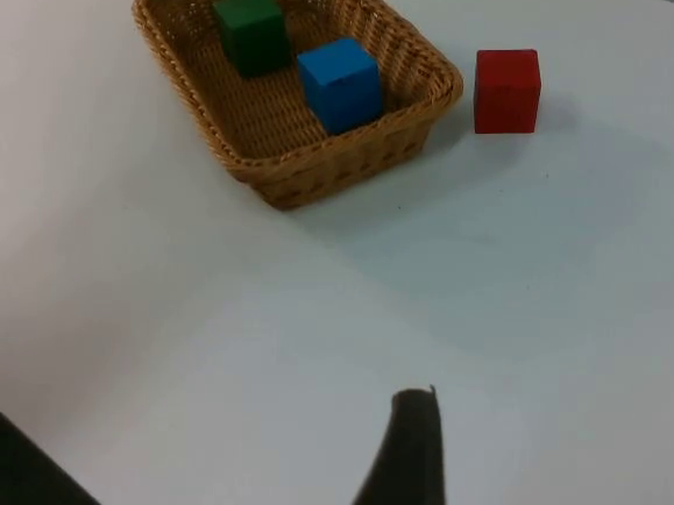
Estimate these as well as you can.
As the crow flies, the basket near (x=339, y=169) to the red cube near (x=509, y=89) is 15.0cm.
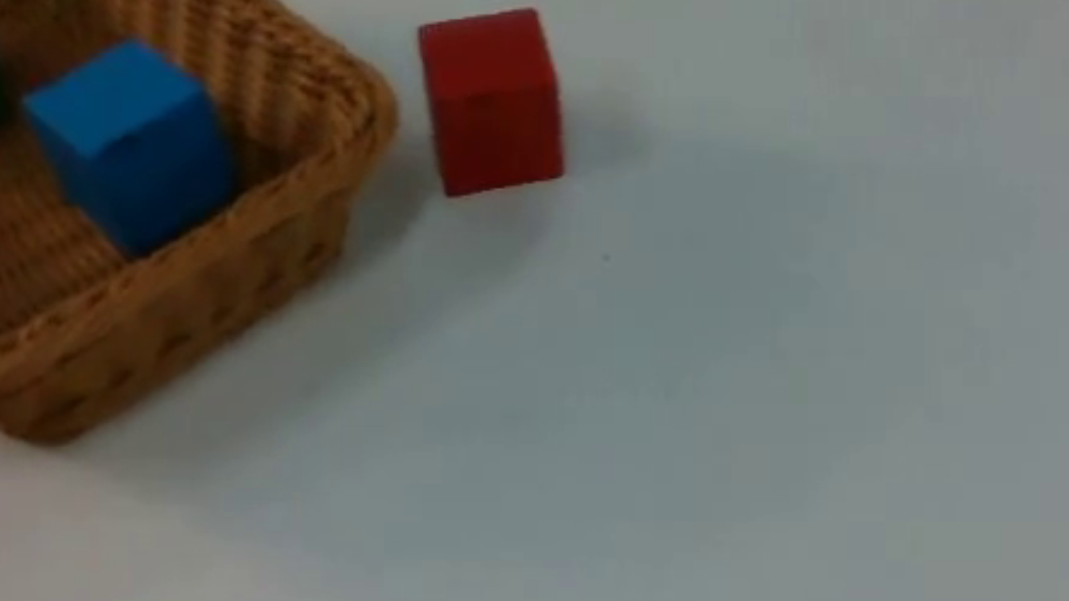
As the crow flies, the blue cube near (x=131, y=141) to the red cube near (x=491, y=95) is 13.0cm.
